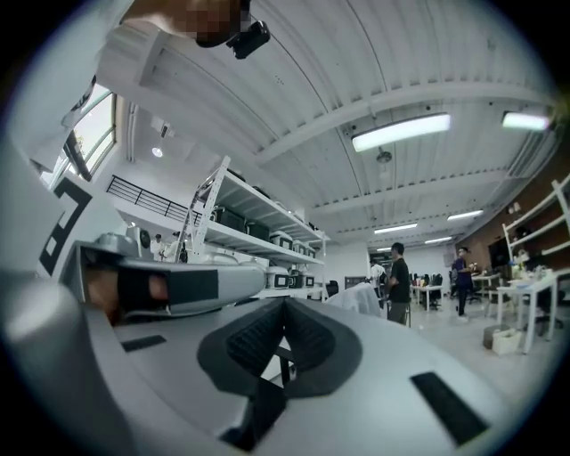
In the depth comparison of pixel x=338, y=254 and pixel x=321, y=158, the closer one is pixel x=321, y=158.
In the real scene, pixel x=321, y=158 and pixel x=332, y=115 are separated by 2.6 ft, point to point.
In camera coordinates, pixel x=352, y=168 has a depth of 6.7 ft.
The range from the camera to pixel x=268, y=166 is 7.2 ft.
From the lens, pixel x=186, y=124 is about 3.9 ft away.
